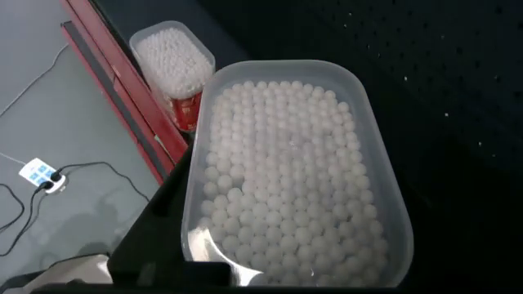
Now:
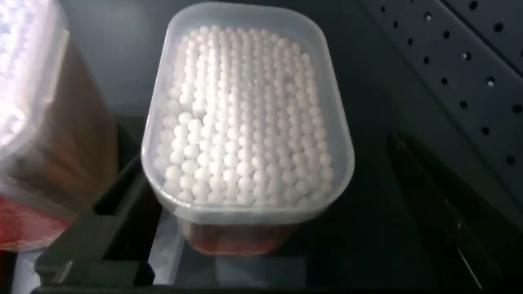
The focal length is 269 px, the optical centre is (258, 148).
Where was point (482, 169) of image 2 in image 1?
[358, 53]
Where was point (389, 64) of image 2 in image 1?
[305, 14]
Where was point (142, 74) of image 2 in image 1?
hidden
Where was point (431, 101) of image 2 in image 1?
[331, 28]
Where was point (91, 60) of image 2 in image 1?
hidden
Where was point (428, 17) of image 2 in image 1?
out of view
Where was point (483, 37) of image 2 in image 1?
out of view
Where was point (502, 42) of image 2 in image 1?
out of view
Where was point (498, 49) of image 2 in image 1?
out of view
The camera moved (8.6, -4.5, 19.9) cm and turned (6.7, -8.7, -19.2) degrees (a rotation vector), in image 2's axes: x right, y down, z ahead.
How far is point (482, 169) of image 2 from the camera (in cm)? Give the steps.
Same point in image 1: (358, 53)
Lens distortion: small
With the camera's turn undone = (358, 53) rotated by (-6.7, 8.7, 19.2) degrees = (426, 127)
Shift in x = 426 - 482 = -56 px
Pixels from centre = 426 - 258 = 168 px
Depth = (focal length * move right - pixels from centre * move ahead) / shift = (269 * 8.6 - 168 * 19.9) / (-56) = (2313.4 - 3343.2) / (-56) = -1029.8 / (-56) = 18.4 cm
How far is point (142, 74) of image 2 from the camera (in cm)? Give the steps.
Same point in image 1: hidden, so can't triangulate
Estimated depth ≈ 19.2 cm
